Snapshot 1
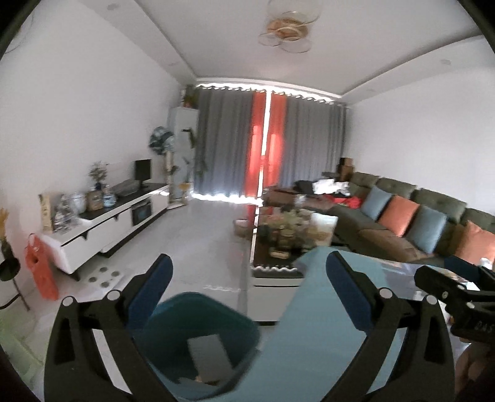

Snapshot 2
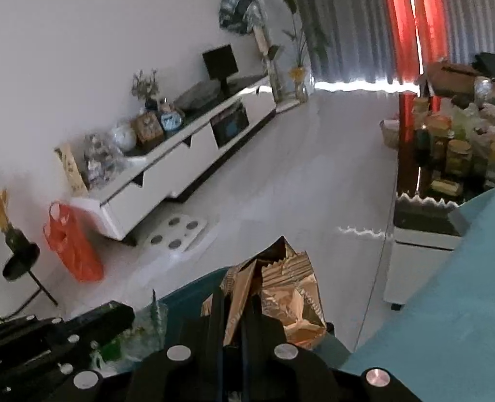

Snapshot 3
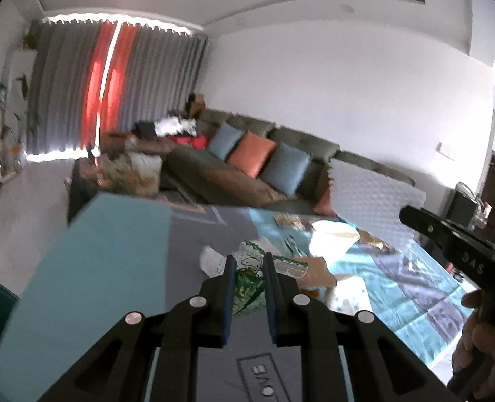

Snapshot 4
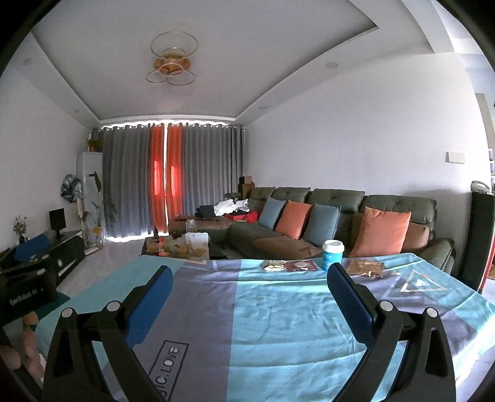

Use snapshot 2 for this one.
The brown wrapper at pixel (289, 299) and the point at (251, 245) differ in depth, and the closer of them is the brown wrapper at pixel (289, 299).
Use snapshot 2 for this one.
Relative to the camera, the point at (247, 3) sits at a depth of 2.59 m.
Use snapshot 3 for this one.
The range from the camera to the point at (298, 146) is 1.86 m.
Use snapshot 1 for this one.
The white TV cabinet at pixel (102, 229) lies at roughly 1.26 m from the camera.
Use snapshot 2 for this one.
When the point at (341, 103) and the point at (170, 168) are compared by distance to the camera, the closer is the point at (170, 168).
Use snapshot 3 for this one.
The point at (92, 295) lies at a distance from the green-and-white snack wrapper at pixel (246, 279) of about 0.19 m.
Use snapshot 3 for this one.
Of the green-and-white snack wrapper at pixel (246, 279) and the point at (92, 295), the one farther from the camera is the point at (92, 295).
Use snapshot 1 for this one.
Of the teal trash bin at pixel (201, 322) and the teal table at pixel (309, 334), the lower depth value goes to the teal table.
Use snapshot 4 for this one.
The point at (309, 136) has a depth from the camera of 2.41 m.
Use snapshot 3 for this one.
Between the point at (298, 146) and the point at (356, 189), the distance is 1.81 m.
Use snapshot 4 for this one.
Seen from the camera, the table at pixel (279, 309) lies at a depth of 0.31 m.
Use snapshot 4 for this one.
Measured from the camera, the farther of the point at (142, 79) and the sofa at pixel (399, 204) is the point at (142, 79).
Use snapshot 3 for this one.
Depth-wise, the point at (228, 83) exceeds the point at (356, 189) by 2.79 m.
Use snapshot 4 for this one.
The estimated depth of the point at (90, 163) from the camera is 2.50 m.
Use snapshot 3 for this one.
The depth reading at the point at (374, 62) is 1.41 m.
